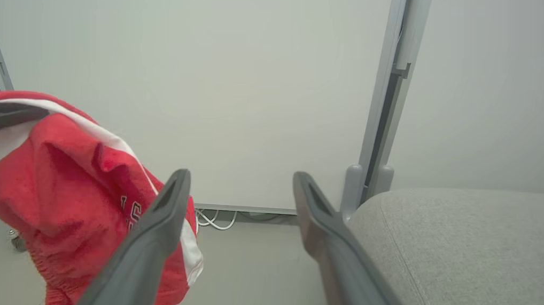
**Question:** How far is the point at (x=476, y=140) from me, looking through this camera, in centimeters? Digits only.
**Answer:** 69.0

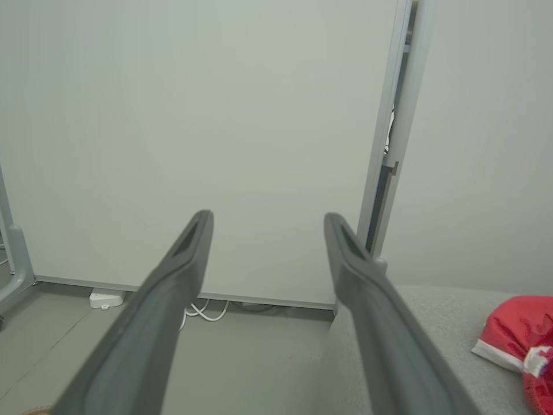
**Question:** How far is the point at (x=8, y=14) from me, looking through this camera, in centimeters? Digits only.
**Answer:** 58.9

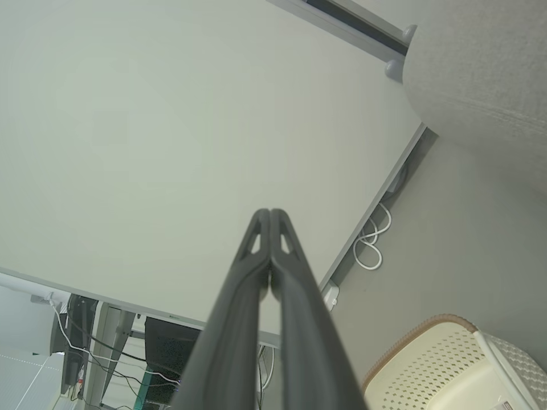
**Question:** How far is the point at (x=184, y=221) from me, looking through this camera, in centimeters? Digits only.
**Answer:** 80.4

